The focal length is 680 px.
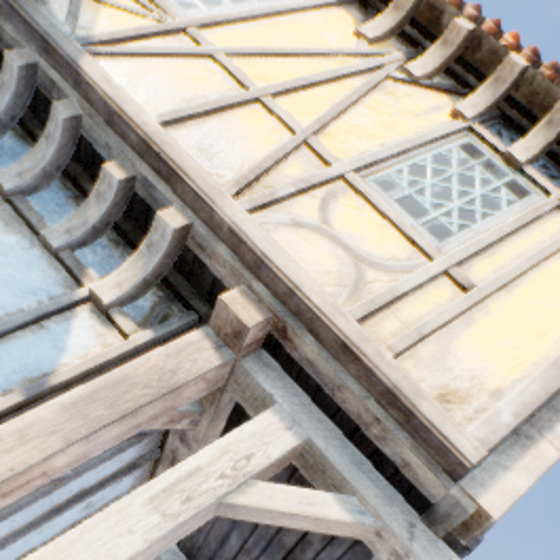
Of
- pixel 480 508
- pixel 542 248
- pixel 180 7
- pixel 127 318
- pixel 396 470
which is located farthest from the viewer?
pixel 180 7

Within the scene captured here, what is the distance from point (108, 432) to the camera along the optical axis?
125 inches

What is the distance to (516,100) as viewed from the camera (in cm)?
562

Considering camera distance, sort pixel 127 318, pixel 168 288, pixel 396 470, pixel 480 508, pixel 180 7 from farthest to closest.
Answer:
pixel 180 7, pixel 168 288, pixel 127 318, pixel 396 470, pixel 480 508

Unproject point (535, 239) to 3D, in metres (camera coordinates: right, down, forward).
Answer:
(1.66, -0.21, 4.67)

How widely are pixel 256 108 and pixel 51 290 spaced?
180cm

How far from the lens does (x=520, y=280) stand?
431cm

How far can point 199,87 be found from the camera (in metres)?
4.64

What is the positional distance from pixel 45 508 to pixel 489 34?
471cm

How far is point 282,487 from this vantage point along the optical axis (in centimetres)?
325

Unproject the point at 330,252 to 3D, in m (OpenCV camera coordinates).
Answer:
(0.28, -0.12, 3.92)

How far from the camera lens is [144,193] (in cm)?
411

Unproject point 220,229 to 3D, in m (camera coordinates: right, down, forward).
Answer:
(-0.33, -0.25, 3.83)

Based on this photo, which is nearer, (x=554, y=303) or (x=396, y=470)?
(x=396, y=470)

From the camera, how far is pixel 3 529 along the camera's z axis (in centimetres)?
401

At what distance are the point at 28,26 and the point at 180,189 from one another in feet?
5.02

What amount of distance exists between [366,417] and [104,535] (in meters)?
1.42

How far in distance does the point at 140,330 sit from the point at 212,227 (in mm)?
699

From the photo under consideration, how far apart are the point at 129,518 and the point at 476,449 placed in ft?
5.42

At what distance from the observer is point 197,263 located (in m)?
4.04

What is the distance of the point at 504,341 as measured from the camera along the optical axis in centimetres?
386

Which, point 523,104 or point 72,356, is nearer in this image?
point 72,356
